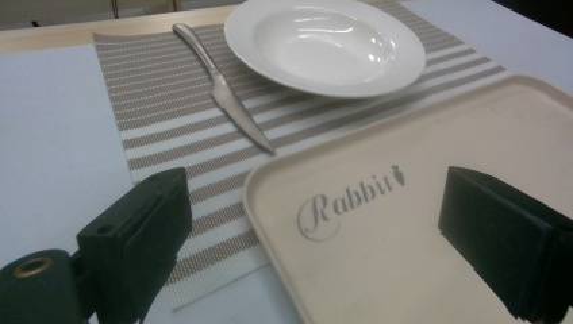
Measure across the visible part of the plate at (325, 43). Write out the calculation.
Real size ≈ 20.1 cm
Edges: (231, 49), (425, 49)
Apparent size = 425 − 231 = 194 px
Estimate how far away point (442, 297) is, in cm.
18.0
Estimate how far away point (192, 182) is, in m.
0.213
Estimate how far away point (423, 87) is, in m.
0.325
